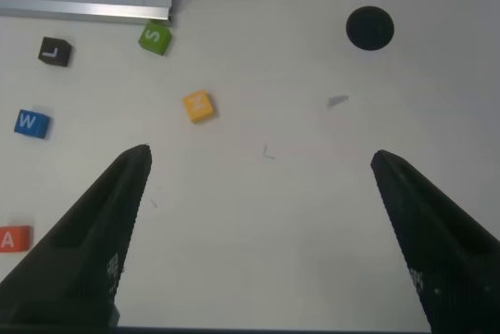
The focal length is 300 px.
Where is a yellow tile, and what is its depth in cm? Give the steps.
Pixel: (197, 103)
Endpoints: (193, 94), (203, 119)
Size in pixels = √((203 − 193)² + (119 − 94)²) = 27 px
True size ≈ 3.2 cm
Distance = focal length × true size / size in pixels = 300 × 3.2 / 27 = 35.6 cm
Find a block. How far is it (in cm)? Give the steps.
Pixel: (156, 36)
Endpoints: (143, 33), (169, 43)
Size in pixels = √((169 − 143)² + (43 − 33)²) = 28 px
True size ≈ 3.3 cm
Distance = focal length × true size / size in pixels = 300 × 3.3 / 28 = 35.4 cm
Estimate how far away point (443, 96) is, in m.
0.360
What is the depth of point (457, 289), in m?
0.077
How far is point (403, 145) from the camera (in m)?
0.355
